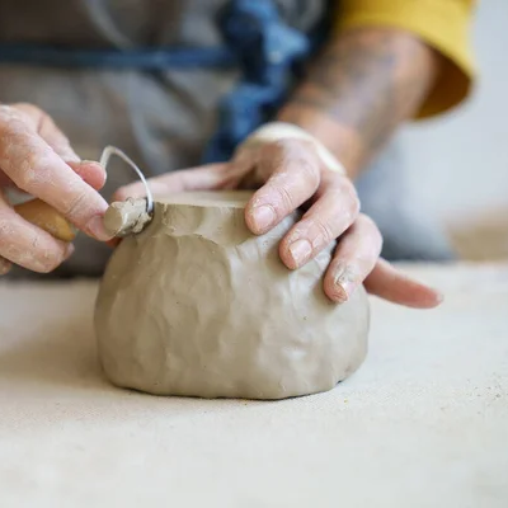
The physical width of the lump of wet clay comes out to 148 millimetres.
